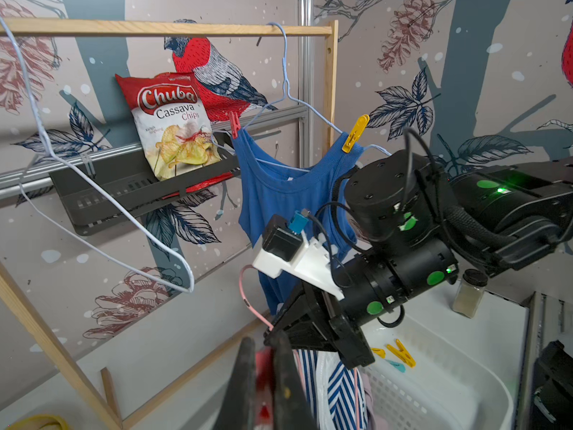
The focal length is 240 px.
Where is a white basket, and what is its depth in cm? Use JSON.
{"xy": [447, 394], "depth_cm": 45.4}
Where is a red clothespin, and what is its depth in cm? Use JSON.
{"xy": [234, 115], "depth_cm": 52.0}
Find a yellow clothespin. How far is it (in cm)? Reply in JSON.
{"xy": [356, 136], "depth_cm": 37.0}
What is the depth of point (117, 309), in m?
0.664
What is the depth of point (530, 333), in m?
0.544
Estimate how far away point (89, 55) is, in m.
0.494
